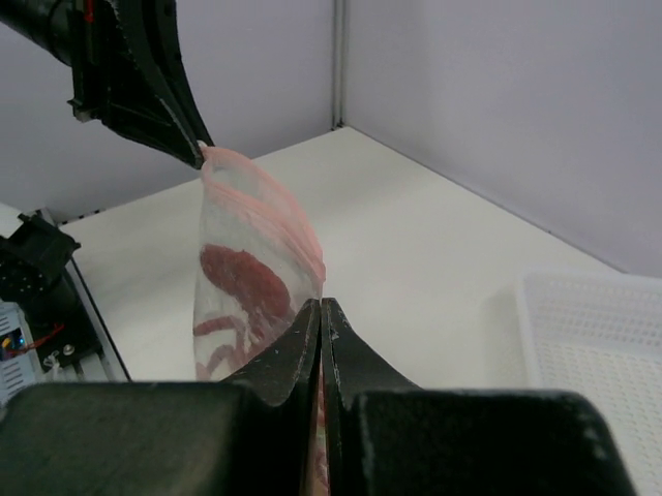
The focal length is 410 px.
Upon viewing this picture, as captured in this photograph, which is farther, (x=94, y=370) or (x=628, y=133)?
(x=628, y=133)

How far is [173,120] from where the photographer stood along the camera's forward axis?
30.2 cm

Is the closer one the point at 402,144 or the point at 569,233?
the point at 569,233

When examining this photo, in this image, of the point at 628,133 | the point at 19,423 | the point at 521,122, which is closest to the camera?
the point at 19,423

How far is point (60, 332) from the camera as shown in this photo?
1.805 feet

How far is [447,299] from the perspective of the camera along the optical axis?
61.9 cm

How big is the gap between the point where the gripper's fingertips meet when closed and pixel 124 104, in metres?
0.26

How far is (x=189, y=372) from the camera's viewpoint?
51.9cm

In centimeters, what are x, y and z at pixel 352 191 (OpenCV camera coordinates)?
(4.4, -12.4, 83.8)

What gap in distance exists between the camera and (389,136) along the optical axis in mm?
1006

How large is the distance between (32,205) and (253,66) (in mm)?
530

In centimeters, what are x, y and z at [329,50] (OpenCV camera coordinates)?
(-0.4, -49.9, 99.8)

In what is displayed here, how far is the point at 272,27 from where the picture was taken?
2.869ft

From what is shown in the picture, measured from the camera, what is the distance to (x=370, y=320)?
58.6 centimetres

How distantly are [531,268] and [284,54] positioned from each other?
72.5 cm

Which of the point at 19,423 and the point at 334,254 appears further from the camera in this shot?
the point at 334,254

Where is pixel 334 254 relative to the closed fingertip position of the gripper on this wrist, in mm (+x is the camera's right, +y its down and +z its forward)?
(10, -15, 543)

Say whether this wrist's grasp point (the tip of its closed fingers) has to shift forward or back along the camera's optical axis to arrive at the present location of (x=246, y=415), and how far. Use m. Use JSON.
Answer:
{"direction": "back", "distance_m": 0.112}

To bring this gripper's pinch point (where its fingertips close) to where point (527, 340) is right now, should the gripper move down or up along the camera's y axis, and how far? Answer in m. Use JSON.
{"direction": "down", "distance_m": 0.076}

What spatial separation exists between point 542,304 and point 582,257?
0.23 metres

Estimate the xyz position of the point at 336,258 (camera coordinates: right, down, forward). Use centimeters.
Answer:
(1.0, 1.2, 68.3)

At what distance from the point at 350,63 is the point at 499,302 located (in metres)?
0.70

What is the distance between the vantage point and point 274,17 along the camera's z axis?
34.06 inches

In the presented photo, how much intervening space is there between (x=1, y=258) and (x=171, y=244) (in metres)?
0.27

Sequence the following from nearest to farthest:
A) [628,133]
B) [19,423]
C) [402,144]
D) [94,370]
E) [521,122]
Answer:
[19,423]
[94,370]
[628,133]
[521,122]
[402,144]

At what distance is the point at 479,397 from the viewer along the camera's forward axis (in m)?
0.03

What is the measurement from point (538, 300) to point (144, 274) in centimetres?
58.9
